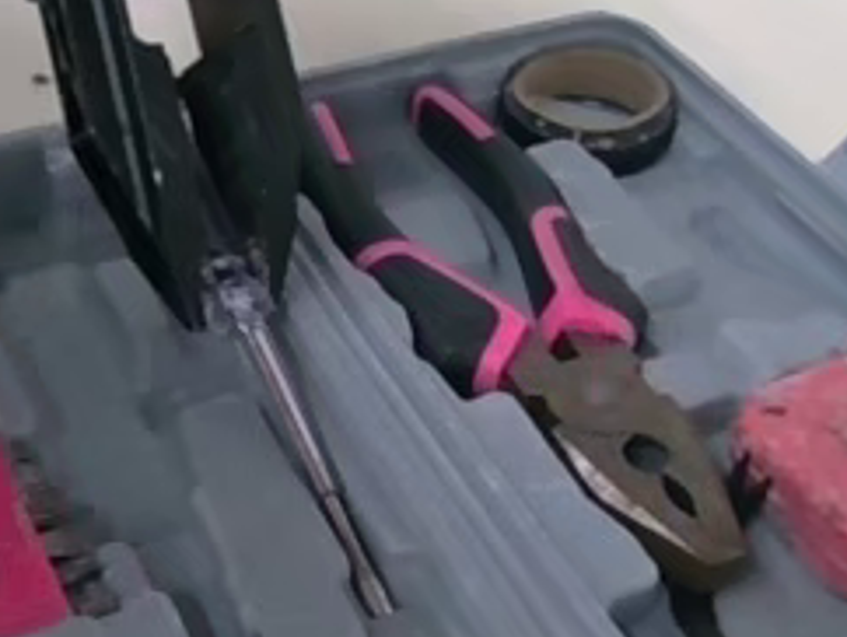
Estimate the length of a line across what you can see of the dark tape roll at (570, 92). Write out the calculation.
Real size ≈ 4.3 cm
Edge pixels: (504, 74), (672, 122)
Apparent size = √((672 − 504)² + (122 − 74)²) = 175 px
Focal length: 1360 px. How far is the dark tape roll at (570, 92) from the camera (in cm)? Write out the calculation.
Distance = focal length × real size / apparent size = 1360 × 4.3 / 175 = 33.4 cm
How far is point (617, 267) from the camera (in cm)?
28.9
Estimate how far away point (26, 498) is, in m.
0.238
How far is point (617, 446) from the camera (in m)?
0.251
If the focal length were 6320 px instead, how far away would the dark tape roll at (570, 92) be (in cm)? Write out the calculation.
Distance = focal length × real size / apparent size = 6320 × 4.3 / 175 = 155.3 cm
